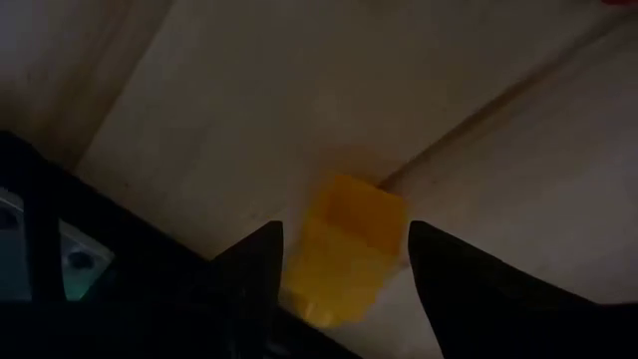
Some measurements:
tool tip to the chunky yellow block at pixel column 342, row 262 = 1 centimetre
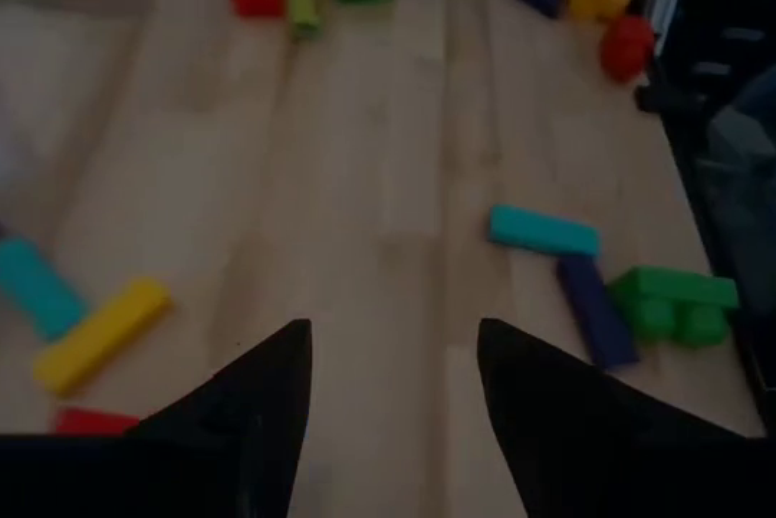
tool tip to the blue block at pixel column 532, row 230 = 24 centimetres
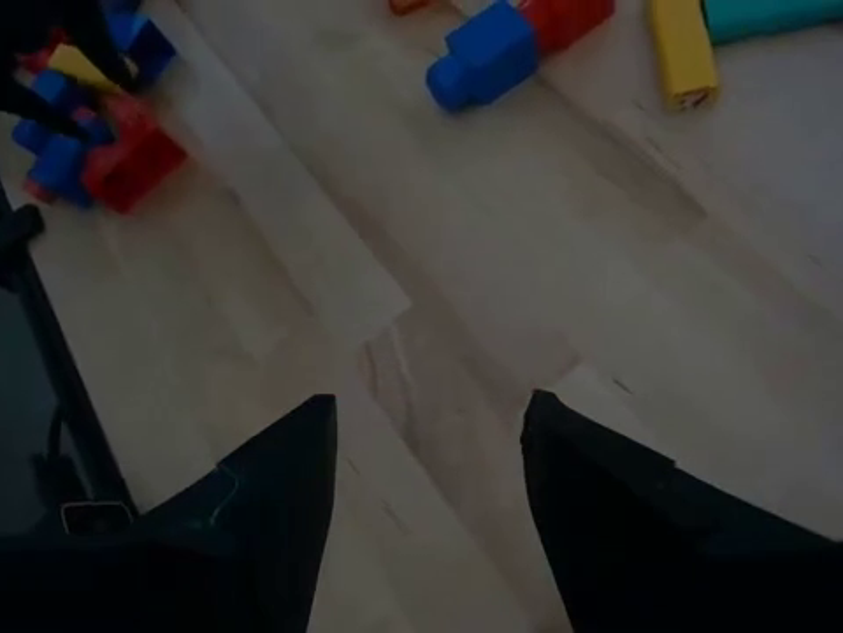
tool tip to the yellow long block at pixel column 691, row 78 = 27 centimetres
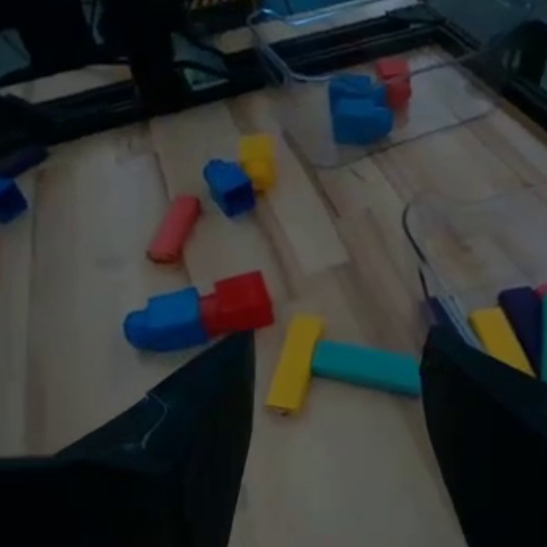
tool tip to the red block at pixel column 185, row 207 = 40 centimetres
